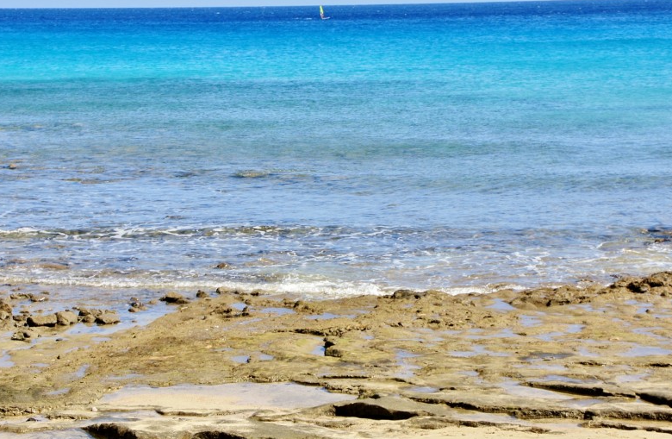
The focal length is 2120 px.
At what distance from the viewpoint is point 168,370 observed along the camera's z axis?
58.7ft

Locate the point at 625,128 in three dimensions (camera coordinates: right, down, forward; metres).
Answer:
(7.03, -2.19, 51.50)

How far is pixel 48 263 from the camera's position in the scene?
27.4 metres

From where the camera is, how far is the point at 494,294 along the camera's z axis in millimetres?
23604

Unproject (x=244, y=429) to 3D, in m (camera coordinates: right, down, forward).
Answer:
(-0.62, 1.42, 14.34)

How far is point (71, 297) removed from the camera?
24082 millimetres

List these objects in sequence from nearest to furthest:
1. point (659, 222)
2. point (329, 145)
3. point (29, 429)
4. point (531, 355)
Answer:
point (29, 429) < point (531, 355) < point (659, 222) < point (329, 145)

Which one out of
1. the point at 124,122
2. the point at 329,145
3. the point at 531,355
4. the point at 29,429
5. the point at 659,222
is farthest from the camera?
the point at 124,122

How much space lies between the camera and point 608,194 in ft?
117

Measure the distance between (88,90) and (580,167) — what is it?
40.8 metres

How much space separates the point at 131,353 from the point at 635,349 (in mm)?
4518

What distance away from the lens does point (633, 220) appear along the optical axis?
104 feet

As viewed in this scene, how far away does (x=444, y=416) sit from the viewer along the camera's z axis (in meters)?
15.2

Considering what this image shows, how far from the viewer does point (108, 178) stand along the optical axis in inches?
1602

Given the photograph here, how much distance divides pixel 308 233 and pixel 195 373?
12.8 metres

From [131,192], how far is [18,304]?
47.3 feet

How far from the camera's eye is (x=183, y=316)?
2202 centimetres

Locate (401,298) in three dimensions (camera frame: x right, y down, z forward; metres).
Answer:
(0.71, 0.86, 22.93)

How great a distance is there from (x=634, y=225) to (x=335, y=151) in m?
16.3

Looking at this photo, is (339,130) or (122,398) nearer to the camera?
(122,398)

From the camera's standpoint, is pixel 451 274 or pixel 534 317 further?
pixel 451 274

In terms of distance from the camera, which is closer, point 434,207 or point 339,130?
point 434,207

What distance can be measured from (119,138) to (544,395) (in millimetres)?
36866
